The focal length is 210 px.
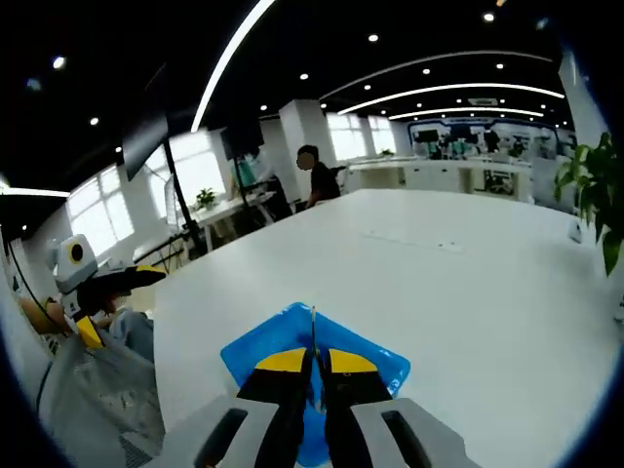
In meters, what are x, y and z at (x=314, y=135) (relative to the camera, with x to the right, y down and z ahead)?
(-0.009, -2.255, 3.589)

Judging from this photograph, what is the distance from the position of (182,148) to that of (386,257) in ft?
14.556

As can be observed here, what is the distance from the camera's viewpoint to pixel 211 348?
0.891 feet

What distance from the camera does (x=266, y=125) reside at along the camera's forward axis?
13.162 feet

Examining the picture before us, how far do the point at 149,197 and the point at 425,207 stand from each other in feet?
14.325

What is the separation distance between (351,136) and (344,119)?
20.49 inches

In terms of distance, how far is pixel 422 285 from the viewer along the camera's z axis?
30.7cm

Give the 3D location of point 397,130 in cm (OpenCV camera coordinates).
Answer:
(282.6, -412.1, 579.7)

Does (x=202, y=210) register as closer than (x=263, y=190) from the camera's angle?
No

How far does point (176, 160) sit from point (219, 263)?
13.042 feet

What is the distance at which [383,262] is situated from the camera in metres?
0.402

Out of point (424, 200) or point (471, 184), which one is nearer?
point (424, 200)

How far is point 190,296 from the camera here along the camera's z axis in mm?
440

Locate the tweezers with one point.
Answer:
[314, 331]

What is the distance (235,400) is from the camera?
5.1 centimetres

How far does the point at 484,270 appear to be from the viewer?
0.925 feet

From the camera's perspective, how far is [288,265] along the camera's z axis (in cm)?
48.5

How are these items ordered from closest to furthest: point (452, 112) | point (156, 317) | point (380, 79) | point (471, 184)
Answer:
point (156, 317) → point (471, 184) → point (380, 79) → point (452, 112)
